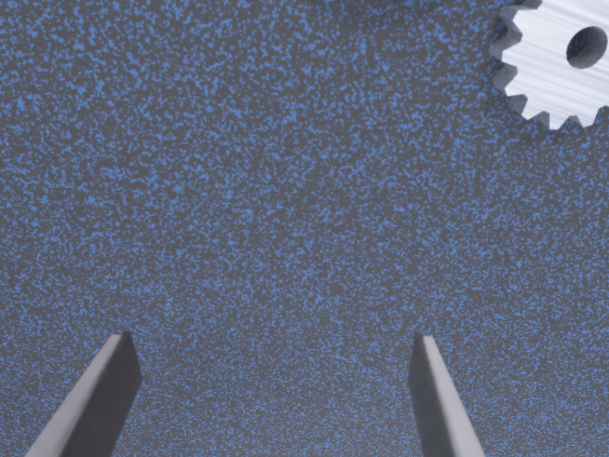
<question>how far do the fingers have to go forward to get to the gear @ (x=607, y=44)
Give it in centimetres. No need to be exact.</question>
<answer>About 10 cm along the axis.</answer>
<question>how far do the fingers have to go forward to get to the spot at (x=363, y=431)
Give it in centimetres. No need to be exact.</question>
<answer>About 11 cm along the axis.</answer>
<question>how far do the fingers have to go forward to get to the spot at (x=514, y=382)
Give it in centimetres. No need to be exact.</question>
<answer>About 11 cm along the axis.</answer>
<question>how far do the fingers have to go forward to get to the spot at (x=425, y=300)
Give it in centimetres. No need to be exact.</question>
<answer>About 11 cm along the axis.</answer>
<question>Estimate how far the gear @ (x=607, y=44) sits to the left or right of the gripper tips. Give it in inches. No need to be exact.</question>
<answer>Just about 4 in to the right.</answer>
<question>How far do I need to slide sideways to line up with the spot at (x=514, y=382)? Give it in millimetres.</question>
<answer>Best guess: 124 mm to the right.</answer>
